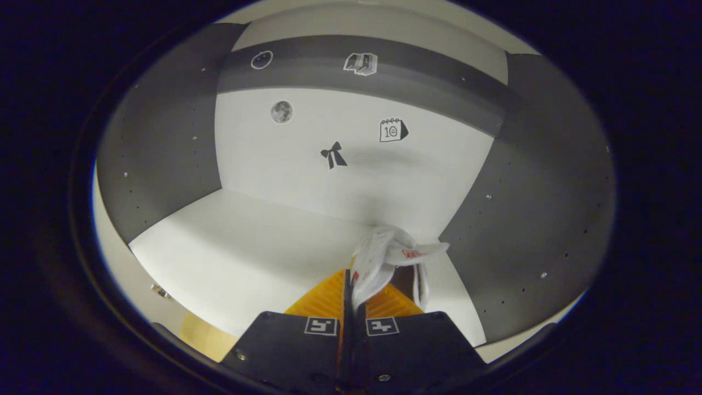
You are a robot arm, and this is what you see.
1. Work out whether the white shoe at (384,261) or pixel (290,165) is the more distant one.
The more distant is pixel (290,165).
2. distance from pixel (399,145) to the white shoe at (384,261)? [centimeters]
approx 18.4 centimeters
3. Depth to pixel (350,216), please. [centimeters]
Somewhere near 32.5 centimeters.
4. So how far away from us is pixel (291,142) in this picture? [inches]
I'd estimate 9.9 inches.
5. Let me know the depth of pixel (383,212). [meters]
Its depth is about 0.308 meters.
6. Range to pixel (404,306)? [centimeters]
8.8 centimeters.
